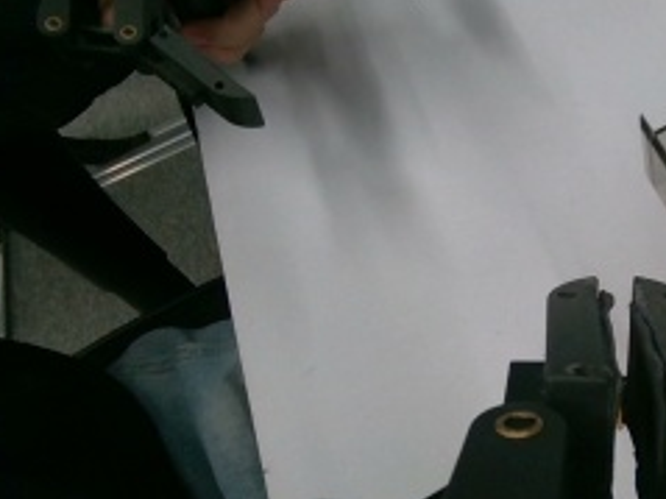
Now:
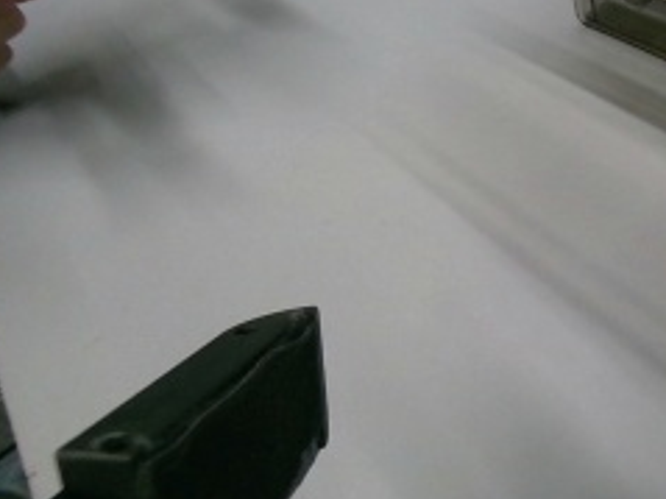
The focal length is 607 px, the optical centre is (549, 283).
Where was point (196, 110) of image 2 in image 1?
[410, 136]
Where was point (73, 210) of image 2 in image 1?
[304, 215]
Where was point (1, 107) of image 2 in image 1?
[247, 62]
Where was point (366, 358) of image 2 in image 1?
hidden
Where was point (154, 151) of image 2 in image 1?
[371, 174]
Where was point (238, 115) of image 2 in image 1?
[445, 160]
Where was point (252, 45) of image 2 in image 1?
[466, 70]
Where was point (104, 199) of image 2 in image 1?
[329, 213]
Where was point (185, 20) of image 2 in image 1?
[407, 5]
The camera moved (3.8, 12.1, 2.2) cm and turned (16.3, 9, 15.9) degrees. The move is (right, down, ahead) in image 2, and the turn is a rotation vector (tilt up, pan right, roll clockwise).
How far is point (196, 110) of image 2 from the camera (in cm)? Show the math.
In image 1: (410, 136)
Lens distortion: small
With the camera's turn undone = (410, 136) rotated by (-16.3, -9, -15.9) degrees = (297, 365)
Shift in y = 365 - 110 = 255 px
Pixels from centre = 365 - 283 = 82 px
Depth = (focal length * move down - pixels from centre * move ahead) / shift = (607 * 12.1 - 82 * 2.2) / 255 = (7344.7 - 180.4) / 255 = 7164.3 / 255 = 28.1 cm
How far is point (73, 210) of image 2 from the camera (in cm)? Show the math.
In image 1: (304, 215)
Lens distortion: small
With the camera's turn undone = (304, 215) rotated by (-16.3, -9, -15.9) degrees = (192, 481)
Shift in y = 481 - 210 = 271 px
Pixels from centre = 481 - 283 = 198 px
Depth = (focal length * move down - pixels from centre * move ahead) / shift = (607 * 12.1 - 198 * 2.2) / 271 = (7344.7 - 435.6) / 271 = 6909.1 / 271 = 25.5 cm
